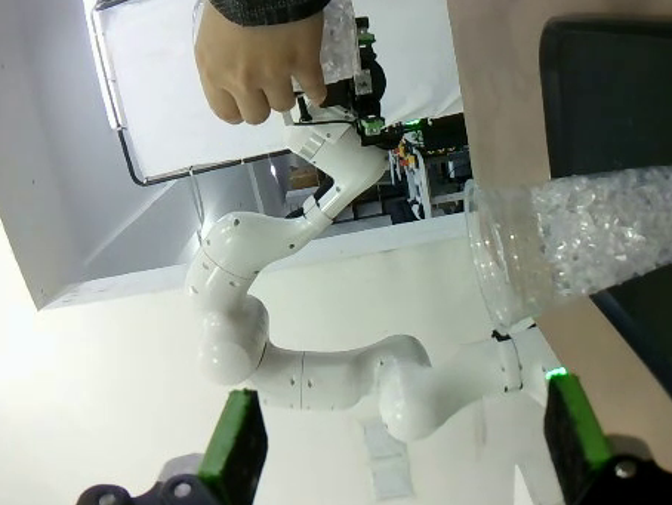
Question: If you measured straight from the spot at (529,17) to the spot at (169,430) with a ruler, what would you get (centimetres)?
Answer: 227.3 centimetres

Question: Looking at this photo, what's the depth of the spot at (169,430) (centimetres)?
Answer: 225.8 centimetres

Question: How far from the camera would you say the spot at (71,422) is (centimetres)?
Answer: 227.0 centimetres

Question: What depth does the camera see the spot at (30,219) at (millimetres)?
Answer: 2247 millimetres

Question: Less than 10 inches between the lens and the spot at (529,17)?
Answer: no

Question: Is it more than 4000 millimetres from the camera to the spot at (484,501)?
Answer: no

